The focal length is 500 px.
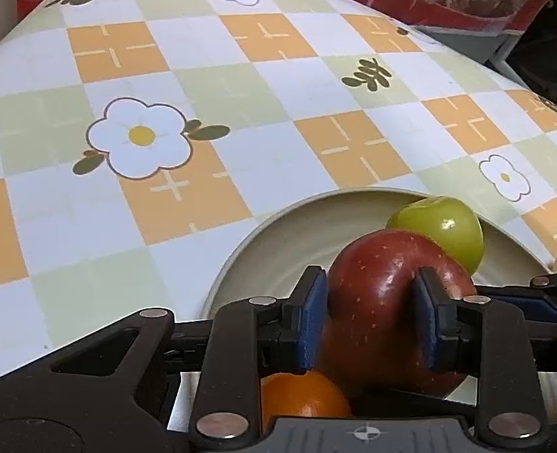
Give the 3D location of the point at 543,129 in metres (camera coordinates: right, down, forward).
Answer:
(0.224, -0.079, 0.374)

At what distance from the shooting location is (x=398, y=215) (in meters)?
0.222

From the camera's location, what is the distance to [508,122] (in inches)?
14.23

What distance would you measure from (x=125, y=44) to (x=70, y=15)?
0.049m

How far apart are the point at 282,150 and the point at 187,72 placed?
0.078 meters

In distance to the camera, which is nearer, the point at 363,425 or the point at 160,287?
the point at 363,425

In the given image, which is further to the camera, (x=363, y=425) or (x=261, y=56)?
(x=261, y=56)

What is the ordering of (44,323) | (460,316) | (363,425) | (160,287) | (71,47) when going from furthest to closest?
1. (71,47)
2. (160,287)
3. (44,323)
4. (460,316)
5. (363,425)

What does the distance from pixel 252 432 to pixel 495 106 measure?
37.5 centimetres

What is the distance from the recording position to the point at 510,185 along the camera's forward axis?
314 mm

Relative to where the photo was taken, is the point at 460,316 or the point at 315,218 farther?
the point at 315,218

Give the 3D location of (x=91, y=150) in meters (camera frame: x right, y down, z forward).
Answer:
(-0.096, -0.036, 0.238)

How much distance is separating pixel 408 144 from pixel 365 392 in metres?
0.193

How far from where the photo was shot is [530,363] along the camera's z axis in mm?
74

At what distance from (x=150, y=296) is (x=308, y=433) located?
0.501 ft

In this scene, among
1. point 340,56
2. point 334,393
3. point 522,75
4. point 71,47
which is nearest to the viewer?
point 334,393

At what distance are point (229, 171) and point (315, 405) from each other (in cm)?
13.6

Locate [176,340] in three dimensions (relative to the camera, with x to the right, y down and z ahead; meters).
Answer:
(-0.022, 0.024, 0.102)

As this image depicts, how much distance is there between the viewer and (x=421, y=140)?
0.315 meters

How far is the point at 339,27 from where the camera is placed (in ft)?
1.213

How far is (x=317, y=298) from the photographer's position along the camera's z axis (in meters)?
0.131

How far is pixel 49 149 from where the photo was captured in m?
0.230

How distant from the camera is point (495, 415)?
63 millimetres
